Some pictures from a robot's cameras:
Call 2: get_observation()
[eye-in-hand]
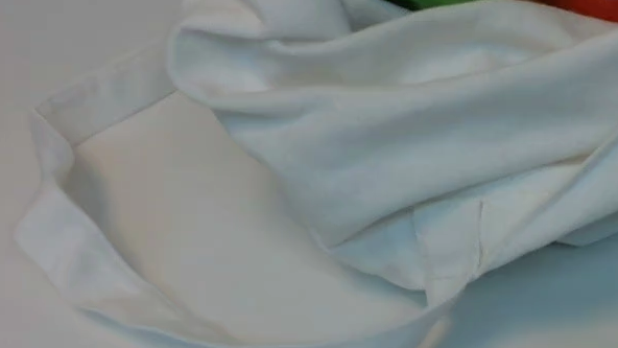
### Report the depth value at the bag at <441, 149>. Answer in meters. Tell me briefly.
0.275 metres, roughly.

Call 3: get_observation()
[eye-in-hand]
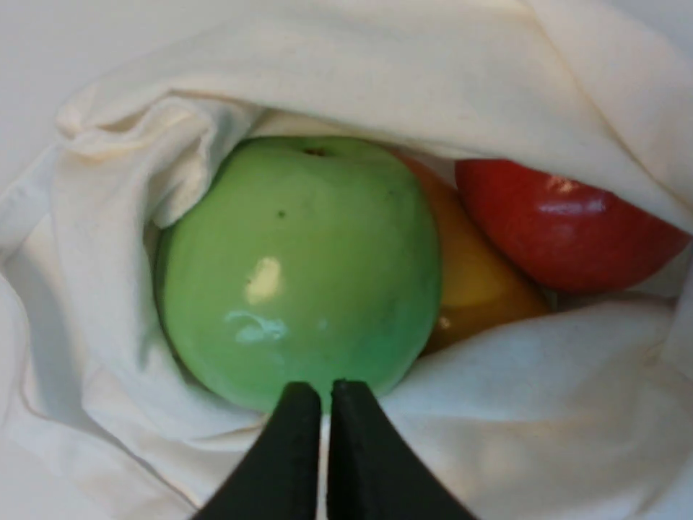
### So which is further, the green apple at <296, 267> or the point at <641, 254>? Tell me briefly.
The more distant is the point at <641, 254>.

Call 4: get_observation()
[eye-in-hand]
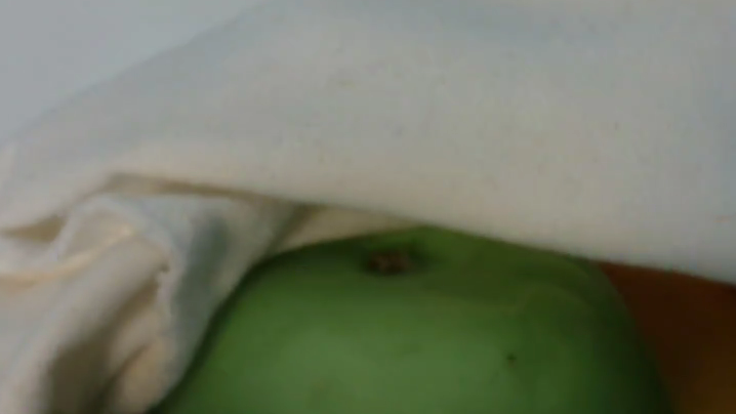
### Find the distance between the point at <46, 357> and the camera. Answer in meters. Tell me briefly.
Estimated at 0.110 metres.

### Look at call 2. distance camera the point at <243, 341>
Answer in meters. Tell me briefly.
Around 0.318 metres.

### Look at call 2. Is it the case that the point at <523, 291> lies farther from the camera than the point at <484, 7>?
yes

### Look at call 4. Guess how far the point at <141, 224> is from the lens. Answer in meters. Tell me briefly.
Approximately 0.112 metres.

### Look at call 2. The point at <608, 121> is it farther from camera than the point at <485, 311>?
no

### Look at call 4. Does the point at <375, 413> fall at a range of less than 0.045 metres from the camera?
no

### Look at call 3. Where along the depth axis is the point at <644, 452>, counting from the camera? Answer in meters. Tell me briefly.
It's roughly 0.183 metres from the lens.

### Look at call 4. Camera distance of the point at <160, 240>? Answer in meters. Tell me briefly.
0.111 metres.

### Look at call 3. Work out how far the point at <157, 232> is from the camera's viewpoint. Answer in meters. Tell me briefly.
Depth: 0.180 metres.

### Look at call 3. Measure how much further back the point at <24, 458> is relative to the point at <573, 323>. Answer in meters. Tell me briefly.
I'd say 0.084 metres.

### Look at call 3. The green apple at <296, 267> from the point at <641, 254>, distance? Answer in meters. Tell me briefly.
It's about 0.102 metres.

